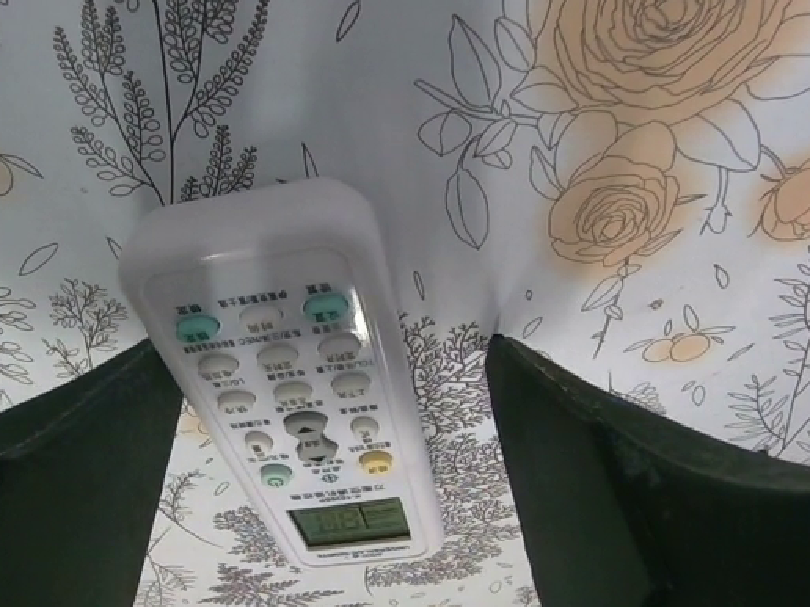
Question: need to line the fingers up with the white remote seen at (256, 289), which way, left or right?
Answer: left

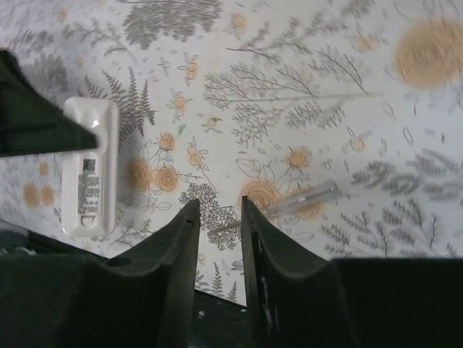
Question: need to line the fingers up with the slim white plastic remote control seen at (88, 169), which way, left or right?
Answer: left

